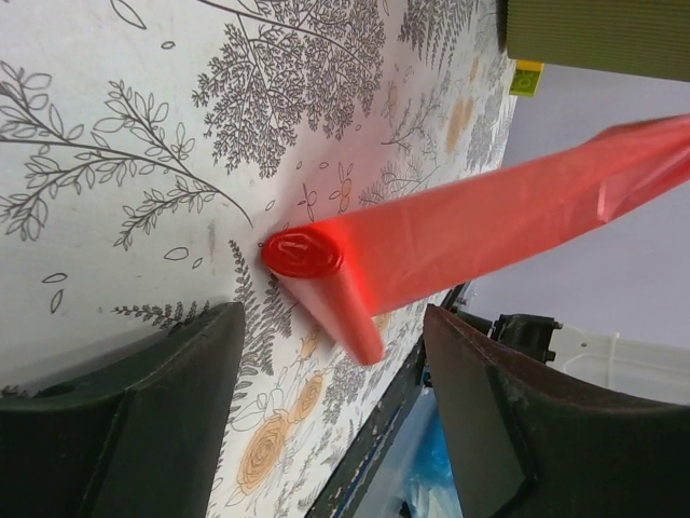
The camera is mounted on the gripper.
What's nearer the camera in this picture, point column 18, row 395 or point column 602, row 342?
point column 18, row 395

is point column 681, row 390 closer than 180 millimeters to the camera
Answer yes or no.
no

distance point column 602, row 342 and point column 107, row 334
537 millimeters

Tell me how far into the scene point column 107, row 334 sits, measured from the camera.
107 millimeters

